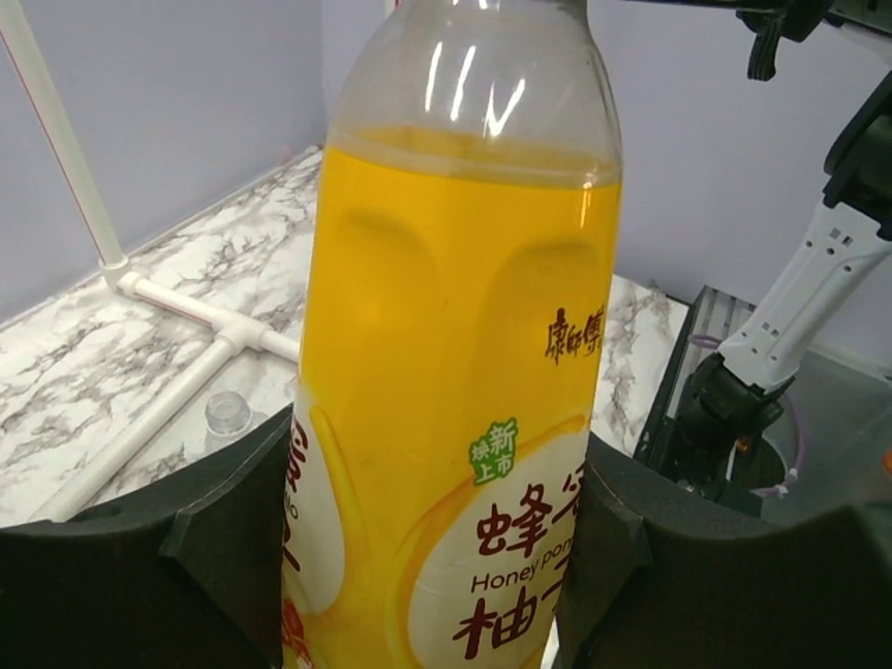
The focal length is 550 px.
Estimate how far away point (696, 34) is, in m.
0.678
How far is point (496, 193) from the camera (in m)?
0.075
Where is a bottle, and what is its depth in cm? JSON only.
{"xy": [463, 271], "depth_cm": 7.6}
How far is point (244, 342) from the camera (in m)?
0.650
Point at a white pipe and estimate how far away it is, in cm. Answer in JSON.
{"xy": [75, 163], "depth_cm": 57.6}
